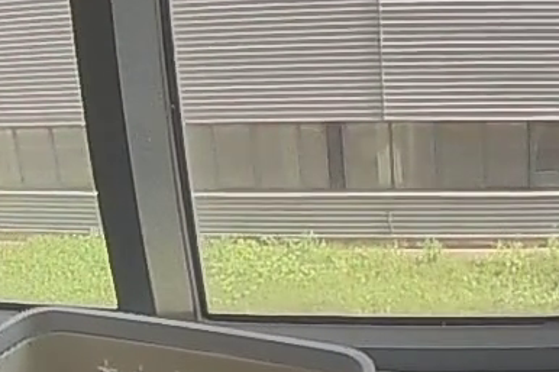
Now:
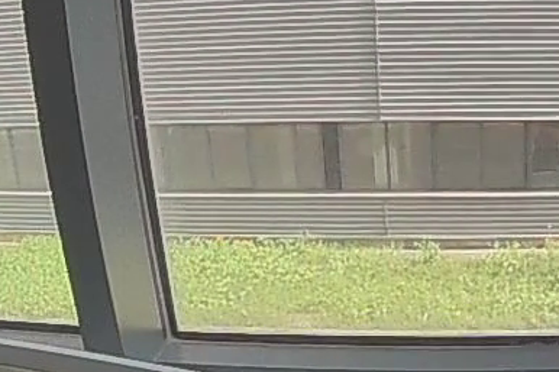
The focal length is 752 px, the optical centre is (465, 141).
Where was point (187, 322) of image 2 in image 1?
[214, 307]
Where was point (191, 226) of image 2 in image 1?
[222, 211]
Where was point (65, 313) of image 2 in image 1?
[96, 299]
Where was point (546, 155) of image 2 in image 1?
out of view
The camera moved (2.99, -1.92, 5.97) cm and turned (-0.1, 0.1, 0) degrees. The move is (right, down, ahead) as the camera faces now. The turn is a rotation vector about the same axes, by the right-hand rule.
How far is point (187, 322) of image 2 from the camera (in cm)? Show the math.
In image 1: (214, 307)
Lens distortion: too large to triangulate
Estimated depth ≈ 117.4 cm
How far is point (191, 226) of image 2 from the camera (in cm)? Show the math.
In image 1: (222, 211)
Lens distortion: too large to triangulate
Estimated depth ≈ 112.2 cm
